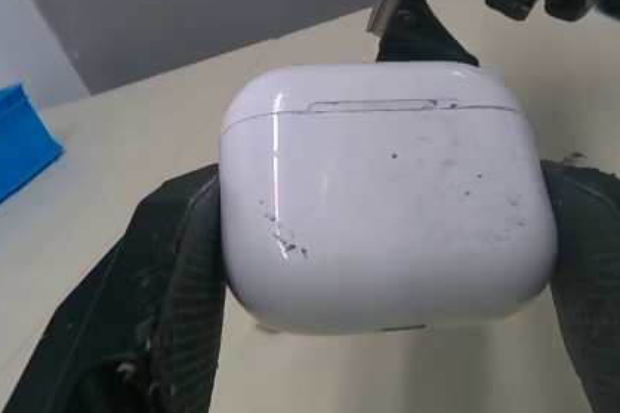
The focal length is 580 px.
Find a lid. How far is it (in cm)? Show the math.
Position in the image: (429, 83)
Edges: (234, 99), (503, 83)
Size in the image = sqrt((503 - 234)^2 + (99 - 83)^2) = 269 px
Real size: about 4.4 cm
Distance from the camera = focal length * real size / size in the image = 580 * 4.4 / 269 = 9.5 cm
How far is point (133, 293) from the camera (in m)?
0.06
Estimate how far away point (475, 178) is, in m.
0.08
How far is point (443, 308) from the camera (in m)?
0.08
